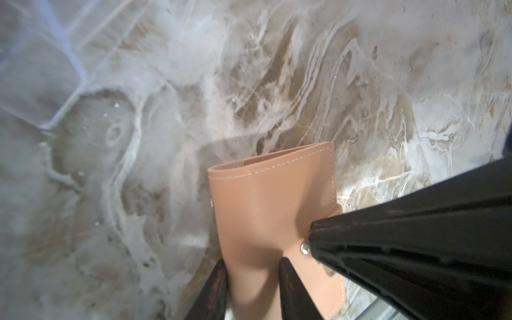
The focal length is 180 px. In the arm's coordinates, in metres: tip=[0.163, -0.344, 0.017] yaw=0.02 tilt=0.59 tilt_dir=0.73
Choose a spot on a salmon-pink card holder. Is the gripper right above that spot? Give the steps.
Salmon-pink card holder: at (271, 199)
Spot straight below the gripper: (251, 272)
Error right in the image ≈ 0.005 m
Error up in the image ≈ 0.038 m
Image right, in the arm's axes = (cos(yaw), sin(yaw)) = (cos(0.02), sin(0.02)) = (1.000, 0.020)
Image up, in the arm's axes = (-sin(yaw), cos(yaw)) = (-0.020, 1.000)
Move = error right × image right + error up × image up = 0.005 × (1.000, 0.020) + 0.038 × (-0.020, 1.000) = (0.004, 0.038) m
New position = tip + move = (0.163, -0.344) + (0.004, 0.038) = (0.167, -0.306) m
Length of the move = √(0.004² + 0.038²) = 0.038 m
Lined up (within 0.02 m)? 0.038 ≥ 0.02, so no
